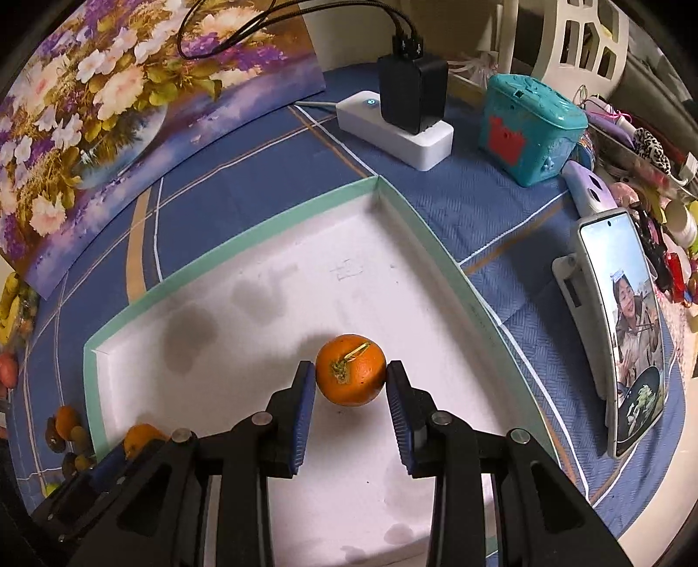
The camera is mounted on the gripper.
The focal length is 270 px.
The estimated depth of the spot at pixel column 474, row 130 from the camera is 9 inches.
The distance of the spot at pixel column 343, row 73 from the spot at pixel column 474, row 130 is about 10 inches.
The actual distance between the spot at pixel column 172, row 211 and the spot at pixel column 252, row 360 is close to 8 inches.
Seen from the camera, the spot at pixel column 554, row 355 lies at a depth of 5 inches.
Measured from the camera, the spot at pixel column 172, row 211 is 9 inches away.
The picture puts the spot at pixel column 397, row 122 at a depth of 7 inches.
